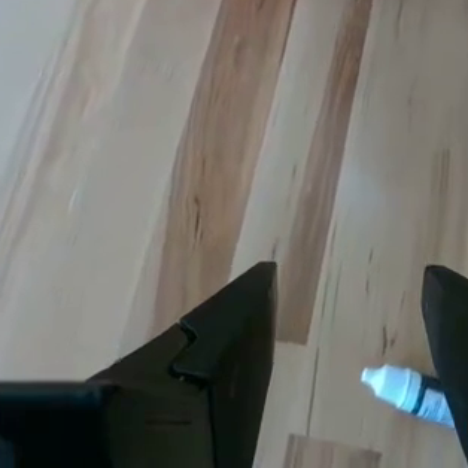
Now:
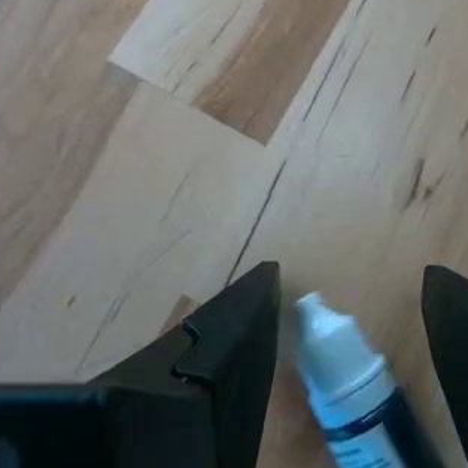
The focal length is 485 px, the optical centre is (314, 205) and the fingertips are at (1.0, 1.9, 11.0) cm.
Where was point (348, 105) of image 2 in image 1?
[340, 308]
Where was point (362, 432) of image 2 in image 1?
out of view
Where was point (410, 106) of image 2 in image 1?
[372, 297]
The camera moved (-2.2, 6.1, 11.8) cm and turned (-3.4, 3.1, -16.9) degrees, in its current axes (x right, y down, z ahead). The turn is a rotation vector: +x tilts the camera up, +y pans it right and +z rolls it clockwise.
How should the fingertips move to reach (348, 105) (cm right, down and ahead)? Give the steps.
In image 1: (340, 308)
Lens distortion: small
Without the rotation = (340, 308) rotated by (3.4, -3.1, 16.9) degrees = (287, 278)
Parallax in y = 278 − 105 = 173 px
Pixels from centre = 278 − 205 = 73 px
Depth = (focal length × move down − pixels from centre × move ahead) ÷ parallax = (485 × 6.1 − 73 × 11.8) ÷ 173 = (2958.5 − 861.4) ÷ 173 = 2097.1 ÷ 173 = 12.1 cm
Right of the camera = (x − centre x) × depth ÷ focal length = (348 − 314) × 12.1 ÷ 485 = 0.8 cm
Down from the camera = (y − centre y) × depth ÷ focal length = (105 − 205) × 12.1 ÷ 485 = -2.5 cm
Offset = (right, down, depth) − fingertips = (0.8, -2.5, 12.1) − (1.0, 1.9, 11.0) = (-0.2, -4.4, 1.1) cm
Would the fingertips close on that exact spot? no
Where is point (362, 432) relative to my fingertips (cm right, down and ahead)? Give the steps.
In image 1: out of view, so can't triangulate
Depth by eye ≈ 9.6 cm
Right of the camera = (x − centre x) × depth ÷ focal length = (362 − 314) × 9.6 ÷ 485 = 1.0 cm
Down from the camera = (y − centre y) × depth ÷ focal length = (432 − 205) × 9.6 ÷ 485 = 4.5 cm
Offset = (right, down, depth) − fingertips = (1.0, 4.5, 9.6) − (1.0, 1.9, 11.0) = (0.0, 2.6, -1.4) cm
Would the fingertips close on that exact spot? no
